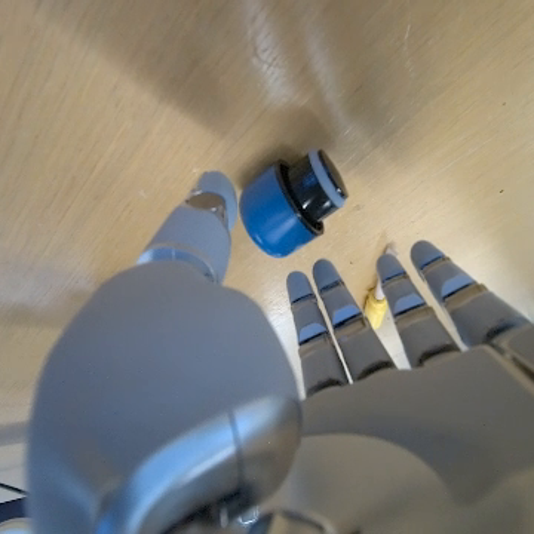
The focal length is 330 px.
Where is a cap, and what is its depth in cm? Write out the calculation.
Location: (291, 200)
Edge pixels: (246, 231), (337, 173)
Span in the image = sqrt((337 - 246)^2 + (231 - 173)^2) = 108 px
True span: about 5.6 cm
Depth = focal length * true span / span in the image = 330 * 5.6 / 108 = 17.1 cm
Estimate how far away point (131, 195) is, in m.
0.175
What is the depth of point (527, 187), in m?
0.296
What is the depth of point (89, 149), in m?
0.149
